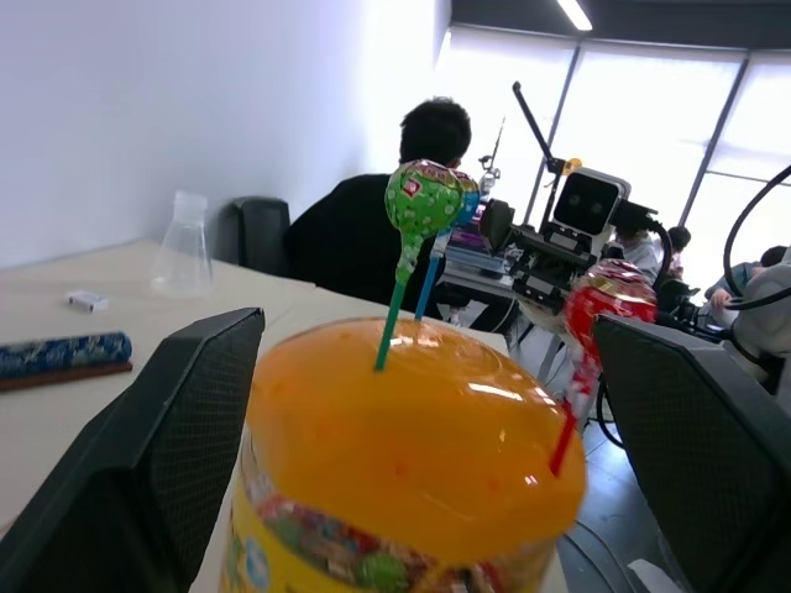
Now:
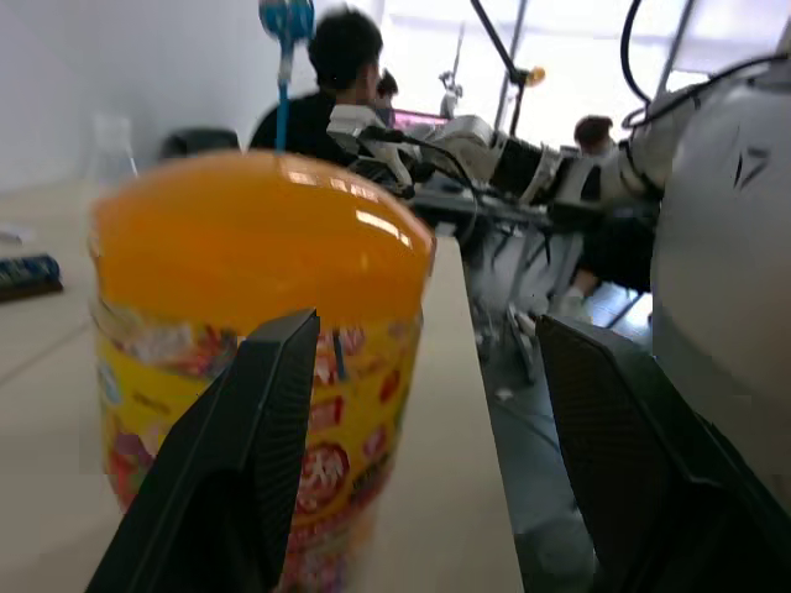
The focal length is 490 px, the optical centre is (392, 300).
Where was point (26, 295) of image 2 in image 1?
[99, 373]
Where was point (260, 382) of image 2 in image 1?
on the gripper
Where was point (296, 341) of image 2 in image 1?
on the gripper
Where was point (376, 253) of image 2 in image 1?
[546, 470]
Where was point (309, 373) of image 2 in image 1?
on the gripper
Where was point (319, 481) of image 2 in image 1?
out of view
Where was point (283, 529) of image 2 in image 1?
on the gripper
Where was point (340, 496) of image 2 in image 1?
out of view
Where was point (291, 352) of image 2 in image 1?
on the gripper
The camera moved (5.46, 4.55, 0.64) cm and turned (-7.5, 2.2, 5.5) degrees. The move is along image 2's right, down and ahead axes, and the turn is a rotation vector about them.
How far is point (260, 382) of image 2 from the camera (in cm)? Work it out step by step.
In image 1: it moves with the camera, so can't triangulate
Depth by eye ≈ 7.0 cm
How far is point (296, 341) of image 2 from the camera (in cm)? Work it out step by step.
In image 1: it moves with the camera, so can't triangulate
Depth by eye ≈ 8.4 cm
